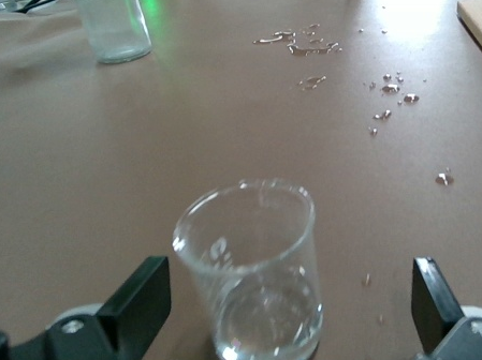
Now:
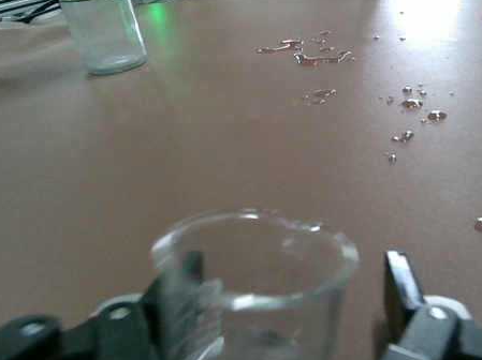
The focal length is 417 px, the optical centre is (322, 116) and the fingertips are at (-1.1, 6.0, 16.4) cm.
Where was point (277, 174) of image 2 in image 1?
[278, 147]
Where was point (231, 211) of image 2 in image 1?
[238, 183]
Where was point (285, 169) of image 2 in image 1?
[284, 144]
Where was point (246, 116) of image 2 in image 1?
[248, 100]
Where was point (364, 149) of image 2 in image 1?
[350, 125]
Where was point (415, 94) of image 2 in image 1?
[394, 81]
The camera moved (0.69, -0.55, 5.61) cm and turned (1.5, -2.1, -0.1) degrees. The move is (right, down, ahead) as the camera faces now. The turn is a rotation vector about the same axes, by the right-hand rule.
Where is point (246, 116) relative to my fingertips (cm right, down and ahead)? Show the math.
Same point in image 1: (248, 100)
Lens distortion: small
Corrected for the turn = (248, 100) rotated by (-1.5, 2.1, 0.1) degrees = (264, 111)
Parallax in x = 264 - 246 = 18 px
Pixels from centre = 264 - 322 = -58 px
Depth = (focal length * move right - pixels from centre * move ahead) / parallax = (417 * 0.69 - (-58) * 5.61) / 18 = (287.73 - (-325.38)) / 18 = 613.11 / 18 = 34.1 cm
Right of the camera = (x - centre x) * depth / focal length = (246 - 322) * 34.1 / 417 = -6.2 cm
Down from the camera = (y - centre y) * depth / focal length = (116 - 116) * 34.1 / 417 = 0.0 cm
From the fingertips = (right, down, depth) - fingertips = (-6.2, 0.0, 34.1) - (-1.1, 6.0, 16.4) = (-5.1, -6.0, 17.7) cm
Between the fingers? no
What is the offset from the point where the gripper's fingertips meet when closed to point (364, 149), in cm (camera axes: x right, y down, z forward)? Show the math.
Same point in image 1: (350, 125)
Lens distortion: small
Corrected for the turn = (350, 125) rotated by (-1.5, 2.1, 0.1) degrees = (365, 136)
Parallax in y = 136 - 149 = -13 px
Pixels from centre = 136 - 116 = 20 px
Depth = (focal length * move down - pixels from centre * move ahead) / parallax = (417 * (-0.55) - 20 * 5.61) / (-13) = (-229.35 - 112.2) / (-13) = -341.55 / (-13) = 26.3 cm
Right of the camera = (x - centre x) * depth / focal length = (364 - 322) * 26.3 / 417 = 2.6 cm
Down from the camera = (y - centre y) * depth / focal length = (149 - 116) * 26.3 / 417 = 2.1 cm
From the fingertips = (right, down, depth) - fingertips = (2.6, 2.1, 26.3) - (-1.1, 6.0, 16.4) = (3.7, -3.9, 9.9) cm
Between the fingers? no
